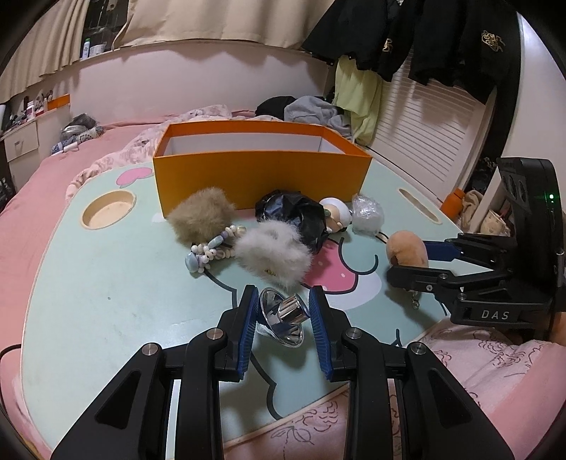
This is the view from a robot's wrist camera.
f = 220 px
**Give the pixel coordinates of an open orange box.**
(261, 177)

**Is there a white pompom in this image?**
Yes

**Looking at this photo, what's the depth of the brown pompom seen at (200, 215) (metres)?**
Approx. 0.151 metres

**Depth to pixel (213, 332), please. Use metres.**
Approx. 0.074 metres

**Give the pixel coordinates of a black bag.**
(293, 214)

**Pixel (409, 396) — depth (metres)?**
Approx. 0.048 metres

